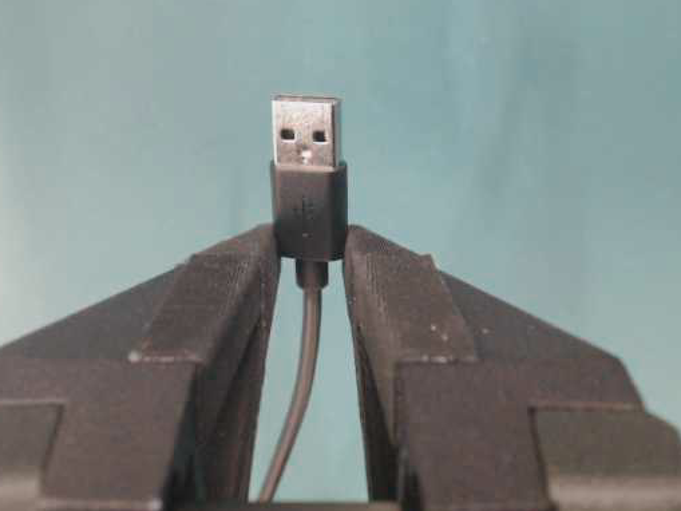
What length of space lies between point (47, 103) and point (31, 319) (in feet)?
0.20

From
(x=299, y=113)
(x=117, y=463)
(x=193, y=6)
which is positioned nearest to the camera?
(x=117, y=463)

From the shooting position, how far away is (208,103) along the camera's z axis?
0.23 m

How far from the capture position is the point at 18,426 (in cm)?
7.2

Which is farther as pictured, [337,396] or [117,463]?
[337,396]

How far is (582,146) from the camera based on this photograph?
229 millimetres

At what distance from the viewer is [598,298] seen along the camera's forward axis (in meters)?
0.24

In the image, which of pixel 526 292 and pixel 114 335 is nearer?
pixel 114 335

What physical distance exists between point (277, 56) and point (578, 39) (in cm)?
7.7

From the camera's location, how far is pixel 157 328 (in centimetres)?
9.2

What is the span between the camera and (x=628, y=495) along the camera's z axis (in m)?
0.07

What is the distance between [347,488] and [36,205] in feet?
0.40

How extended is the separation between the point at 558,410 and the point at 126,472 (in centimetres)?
3.7

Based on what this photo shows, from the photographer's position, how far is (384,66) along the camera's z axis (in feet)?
0.74

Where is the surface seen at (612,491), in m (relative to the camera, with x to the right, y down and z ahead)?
(0.021, 0.018, 0.068)

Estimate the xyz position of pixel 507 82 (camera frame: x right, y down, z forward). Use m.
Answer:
(0.043, -0.045, 0.226)

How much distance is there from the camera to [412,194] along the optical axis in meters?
0.23
